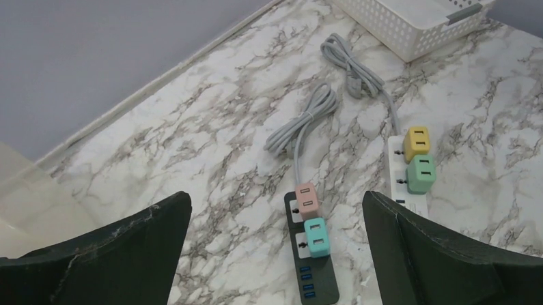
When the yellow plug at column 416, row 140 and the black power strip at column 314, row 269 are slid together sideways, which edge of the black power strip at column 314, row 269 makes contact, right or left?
Right

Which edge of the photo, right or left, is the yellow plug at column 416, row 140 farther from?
Left

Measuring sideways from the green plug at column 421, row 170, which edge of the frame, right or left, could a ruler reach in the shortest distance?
Right

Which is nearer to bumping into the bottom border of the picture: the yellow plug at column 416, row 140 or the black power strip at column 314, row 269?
The black power strip

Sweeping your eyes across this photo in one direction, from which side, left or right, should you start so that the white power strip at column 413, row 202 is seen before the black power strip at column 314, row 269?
Right

